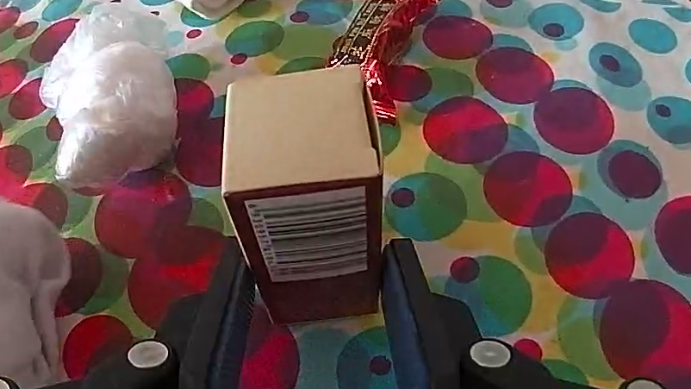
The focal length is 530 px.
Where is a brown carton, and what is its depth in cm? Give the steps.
Position in the image: (300, 150)
Opposite edges: (226, 205), (381, 186)
Size in pixels = √((381 - 226)² + (205 - 186)²) = 156 px
Actual size ≈ 2.7 cm
Distance = focal length · actual size / size in pixels = 530 · 2.7 / 156 = 9.2 cm
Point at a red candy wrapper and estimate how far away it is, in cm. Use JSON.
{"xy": [376, 37], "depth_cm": 17.8}
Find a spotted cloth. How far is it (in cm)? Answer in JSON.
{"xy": [654, 181], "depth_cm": 14.7}
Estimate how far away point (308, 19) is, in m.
0.221
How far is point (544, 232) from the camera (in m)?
0.143
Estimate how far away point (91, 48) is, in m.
0.167
